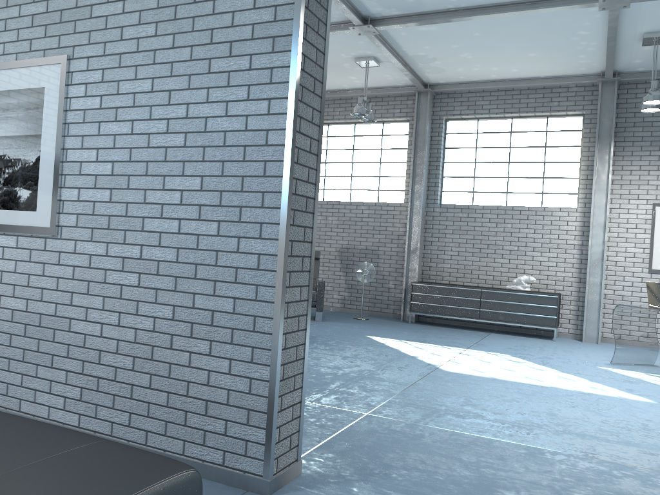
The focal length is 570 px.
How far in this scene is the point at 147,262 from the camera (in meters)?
2.92

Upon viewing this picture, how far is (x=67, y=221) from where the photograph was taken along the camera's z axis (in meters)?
3.17

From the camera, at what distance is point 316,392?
4.47 meters

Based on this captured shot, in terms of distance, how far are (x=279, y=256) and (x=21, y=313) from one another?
68.6 inches

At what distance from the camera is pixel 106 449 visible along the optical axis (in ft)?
6.85

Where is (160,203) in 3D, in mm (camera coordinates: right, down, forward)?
(-860, -224, 2896)

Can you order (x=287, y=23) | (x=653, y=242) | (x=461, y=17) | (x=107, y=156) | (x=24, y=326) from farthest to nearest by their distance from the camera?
(x=653, y=242), (x=461, y=17), (x=24, y=326), (x=107, y=156), (x=287, y=23)

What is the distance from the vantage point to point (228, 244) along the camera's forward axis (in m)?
2.71

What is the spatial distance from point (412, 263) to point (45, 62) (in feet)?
23.6

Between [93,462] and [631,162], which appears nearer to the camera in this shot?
[93,462]

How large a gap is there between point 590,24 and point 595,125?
2.28m

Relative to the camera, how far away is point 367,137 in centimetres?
1050

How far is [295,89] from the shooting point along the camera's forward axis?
258 centimetres

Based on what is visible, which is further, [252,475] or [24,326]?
[24,326]

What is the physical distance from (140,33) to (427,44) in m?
5.60

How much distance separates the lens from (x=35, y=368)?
3239 millimetres

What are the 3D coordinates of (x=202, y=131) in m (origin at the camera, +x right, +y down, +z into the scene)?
(-0.63, -0.57, 2.80)

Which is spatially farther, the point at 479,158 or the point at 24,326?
the point at 479,158

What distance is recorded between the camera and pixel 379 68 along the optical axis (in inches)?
352

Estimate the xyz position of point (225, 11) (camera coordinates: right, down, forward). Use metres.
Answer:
(-0.50, -1.14, 2.76)

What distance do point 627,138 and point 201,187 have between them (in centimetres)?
778

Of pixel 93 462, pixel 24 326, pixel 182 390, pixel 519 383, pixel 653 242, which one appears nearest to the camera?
pixel 93 462

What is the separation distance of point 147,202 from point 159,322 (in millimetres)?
615
